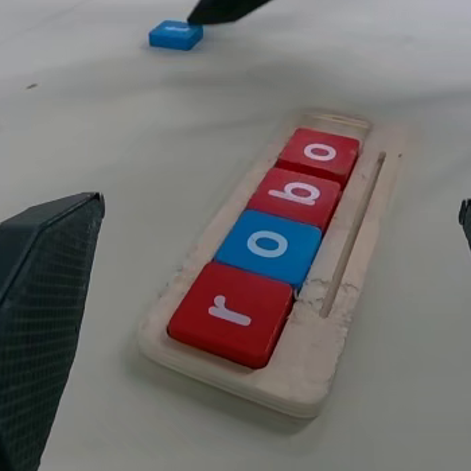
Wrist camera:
Operator: the red block located at <233, 312> how wide
Robot: Edge to edge, the red block located at <233, 312> spans 3.4 centimetres.
